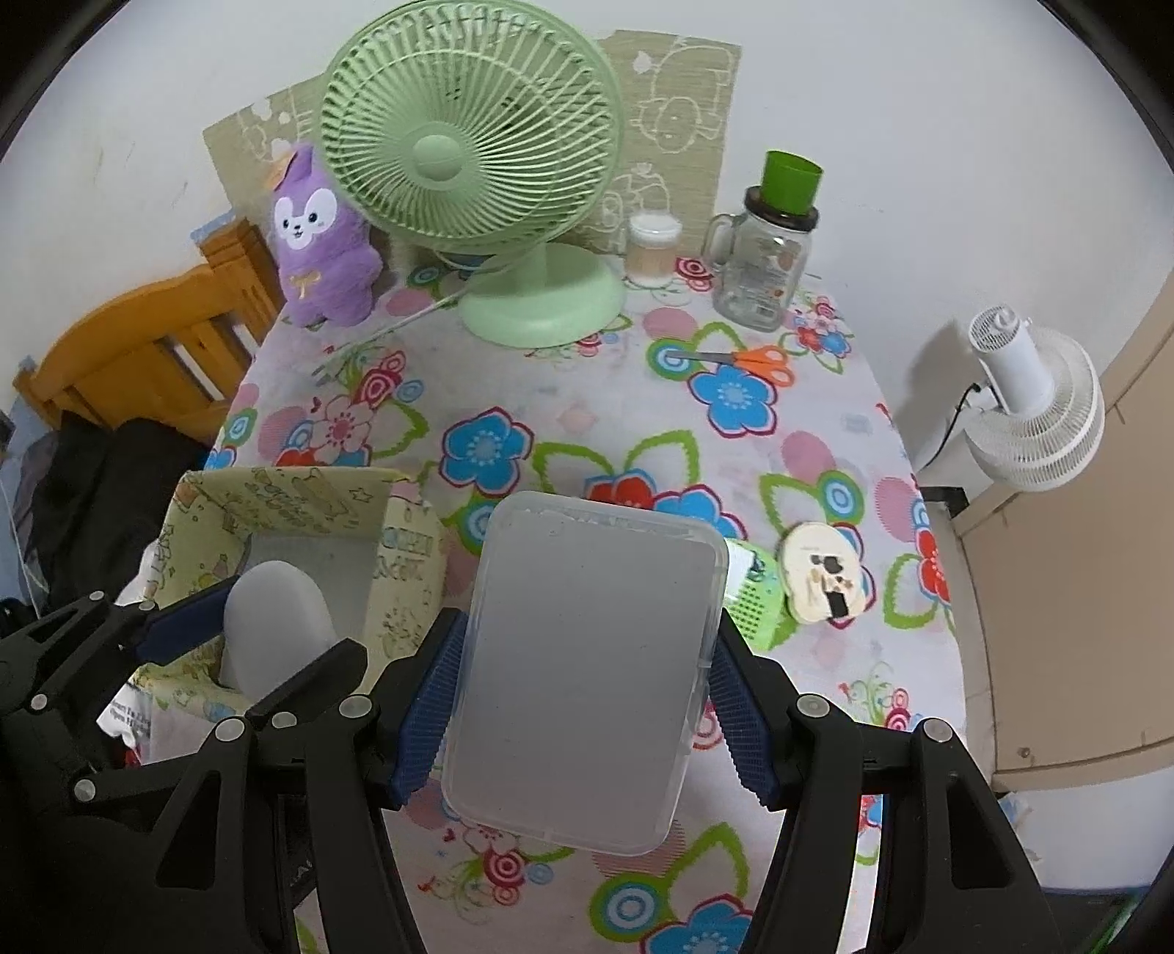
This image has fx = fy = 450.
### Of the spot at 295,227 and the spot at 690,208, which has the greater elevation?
The spot at 295,227.

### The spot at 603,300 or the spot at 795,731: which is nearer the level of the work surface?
The spot at 603,300.

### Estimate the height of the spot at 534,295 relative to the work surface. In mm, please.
23 mm.

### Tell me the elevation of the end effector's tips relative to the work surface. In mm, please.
166 mm.

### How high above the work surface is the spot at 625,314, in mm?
0 mm.

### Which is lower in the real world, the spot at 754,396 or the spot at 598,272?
The spot at 754,396.

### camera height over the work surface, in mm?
298 mm.

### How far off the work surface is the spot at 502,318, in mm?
17 mm.

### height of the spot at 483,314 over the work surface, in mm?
15 mm.

